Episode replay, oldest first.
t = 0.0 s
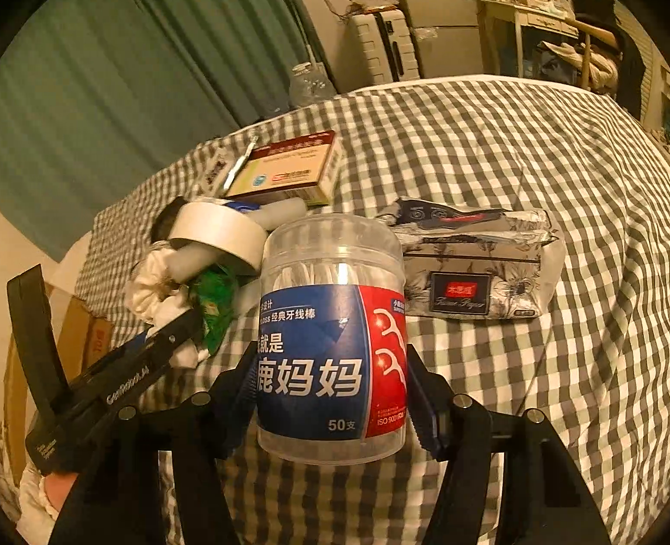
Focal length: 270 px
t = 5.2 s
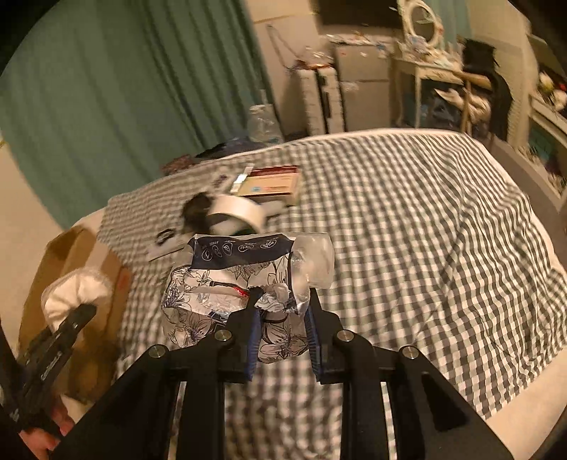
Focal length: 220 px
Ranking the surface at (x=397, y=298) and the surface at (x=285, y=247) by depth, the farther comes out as the surface at (x=397, y=298).
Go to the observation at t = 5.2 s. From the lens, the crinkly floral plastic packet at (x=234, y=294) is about 117 mm away.
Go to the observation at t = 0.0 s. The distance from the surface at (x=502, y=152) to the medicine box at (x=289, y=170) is 199 mm.
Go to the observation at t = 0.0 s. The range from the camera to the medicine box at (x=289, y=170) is 223 mm.
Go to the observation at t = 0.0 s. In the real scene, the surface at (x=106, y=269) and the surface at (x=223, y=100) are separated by 1842 mm, point to point.
